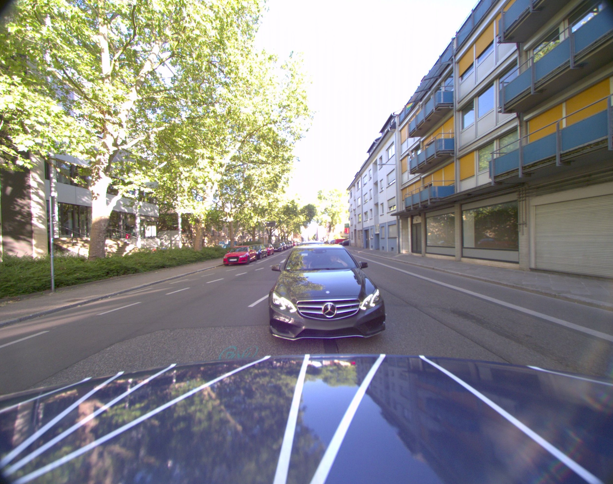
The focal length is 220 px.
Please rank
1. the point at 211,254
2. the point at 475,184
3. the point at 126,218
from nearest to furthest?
the point at 475,184, the point at 211,254, the point at 126,218

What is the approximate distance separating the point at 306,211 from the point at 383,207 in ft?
97.8

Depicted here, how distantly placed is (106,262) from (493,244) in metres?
24.0

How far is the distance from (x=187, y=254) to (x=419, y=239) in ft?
60.0

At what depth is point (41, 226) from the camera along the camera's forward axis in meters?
14.1

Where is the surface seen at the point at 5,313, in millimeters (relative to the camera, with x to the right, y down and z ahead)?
(-7851, 1882, 5891)

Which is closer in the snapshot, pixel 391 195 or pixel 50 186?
pixel 50 186

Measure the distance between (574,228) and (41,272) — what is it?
1839 centimetres

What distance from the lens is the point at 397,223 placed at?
21241 mm

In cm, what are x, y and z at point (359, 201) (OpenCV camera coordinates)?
(941, -704, 3892)

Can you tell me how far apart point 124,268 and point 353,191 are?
3980 cm

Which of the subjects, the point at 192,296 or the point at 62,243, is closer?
the point at 192,296

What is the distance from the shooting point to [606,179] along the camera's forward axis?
6.39 m

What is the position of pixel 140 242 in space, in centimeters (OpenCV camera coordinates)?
(-1720, 5, 2329)

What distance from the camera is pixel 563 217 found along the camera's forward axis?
24.9 feet

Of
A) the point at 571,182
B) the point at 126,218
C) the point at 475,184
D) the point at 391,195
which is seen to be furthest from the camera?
the point at 126,218

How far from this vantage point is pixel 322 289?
3558 mm

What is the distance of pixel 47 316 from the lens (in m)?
5.73

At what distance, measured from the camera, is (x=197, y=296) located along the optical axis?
7340 mm

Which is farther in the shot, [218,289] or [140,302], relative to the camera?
[218,289]

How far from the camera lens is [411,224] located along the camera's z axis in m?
18.9

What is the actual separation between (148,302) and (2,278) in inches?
179

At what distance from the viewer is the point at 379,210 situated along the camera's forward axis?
27.6 metres
